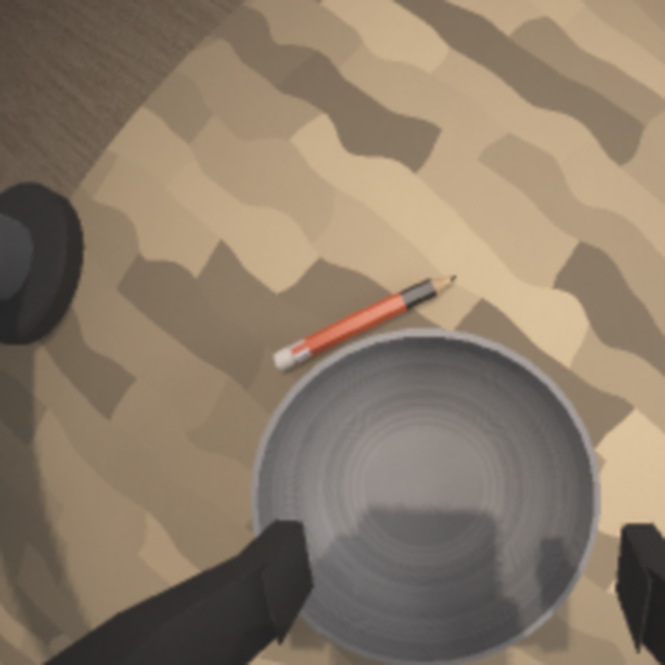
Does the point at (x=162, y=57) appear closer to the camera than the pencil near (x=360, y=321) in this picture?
no
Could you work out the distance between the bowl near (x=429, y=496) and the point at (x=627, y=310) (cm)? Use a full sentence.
The distance of the bowl near (x=429, y=496) from the point at (x=627, y=310) is about 14 cm.
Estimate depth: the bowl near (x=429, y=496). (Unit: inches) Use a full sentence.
Relative to the camera, the bowl near (x=429, y=496) sits at a depth of 9 in.
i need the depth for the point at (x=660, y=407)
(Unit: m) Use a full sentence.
From where the picture was taken, the point at (x=660, y=407) is about 0.22 m away.
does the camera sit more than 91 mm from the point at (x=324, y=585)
yes
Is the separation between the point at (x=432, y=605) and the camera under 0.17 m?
no
